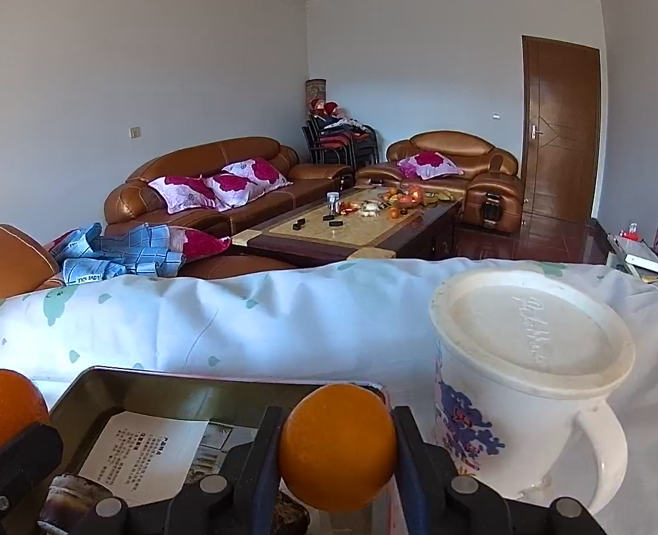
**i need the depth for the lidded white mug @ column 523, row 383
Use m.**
0.10 meters

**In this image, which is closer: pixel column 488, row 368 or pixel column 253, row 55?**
pixel column 488, row 368

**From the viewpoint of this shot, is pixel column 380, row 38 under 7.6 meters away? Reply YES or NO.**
YES

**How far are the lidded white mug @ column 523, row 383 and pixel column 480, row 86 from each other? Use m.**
4.23 meters

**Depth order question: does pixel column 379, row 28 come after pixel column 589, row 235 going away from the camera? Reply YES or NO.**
YES

